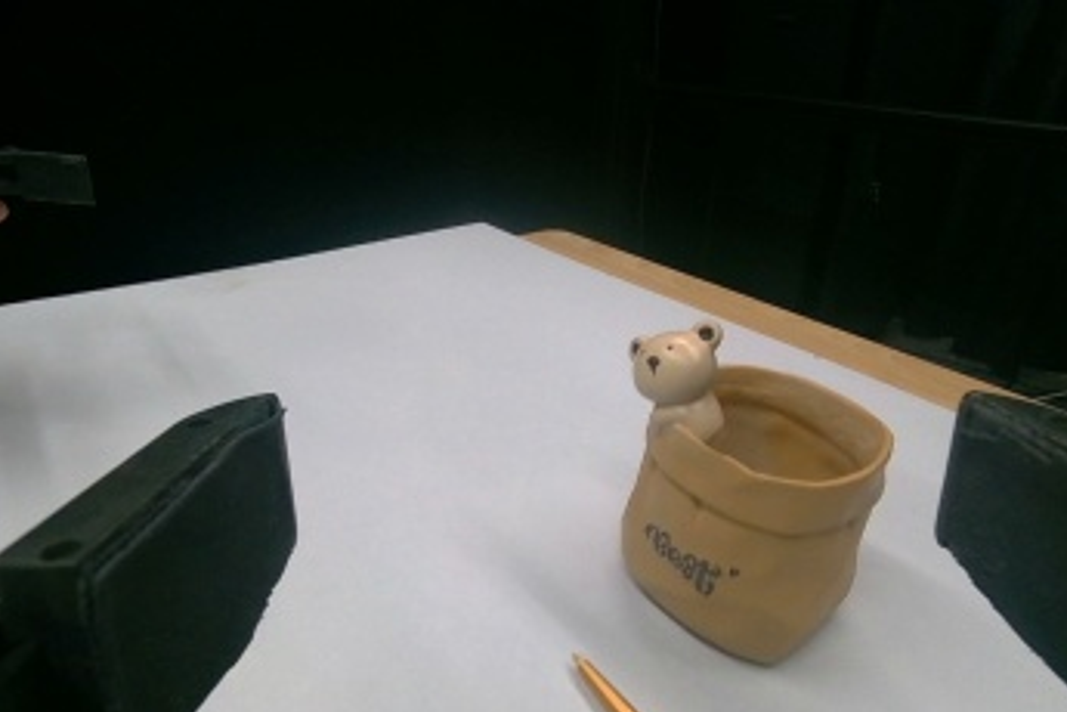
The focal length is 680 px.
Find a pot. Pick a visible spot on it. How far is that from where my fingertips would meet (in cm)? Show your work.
Where the fingertips would meet: pixel (605, 410), depth ≈ 11.2 cm
Pot: pixel (753, 518), depth ≈ 20.2 cm
Ahead = object depth - fingertip depth = 20.2 - 11.2 = 9.0 cm
Right of the fingertips ≈ 5.1 cm
Down from the fingertips ≈ 3.8 cm
Distance = √(ahead² + right² + down²) = √(9.0² + 5.1² + 3.8²) = 11.0 cm
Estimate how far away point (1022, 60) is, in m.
1.543
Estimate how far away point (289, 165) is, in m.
0.901
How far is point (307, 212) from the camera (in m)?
0.941
